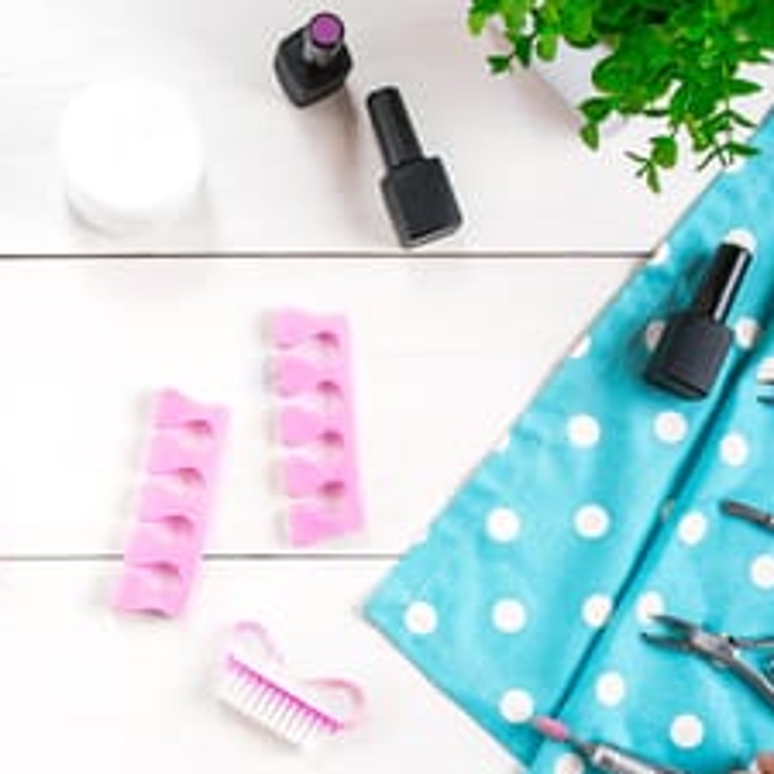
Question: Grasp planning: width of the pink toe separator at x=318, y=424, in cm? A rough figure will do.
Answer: 3 cm

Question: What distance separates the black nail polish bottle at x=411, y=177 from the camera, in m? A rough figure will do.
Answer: 0.91 m

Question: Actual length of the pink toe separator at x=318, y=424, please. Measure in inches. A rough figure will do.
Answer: 4 in

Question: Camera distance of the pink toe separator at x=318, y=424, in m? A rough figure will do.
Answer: 0.93 m

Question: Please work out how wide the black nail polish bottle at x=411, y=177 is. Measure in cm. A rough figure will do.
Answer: 3 cm

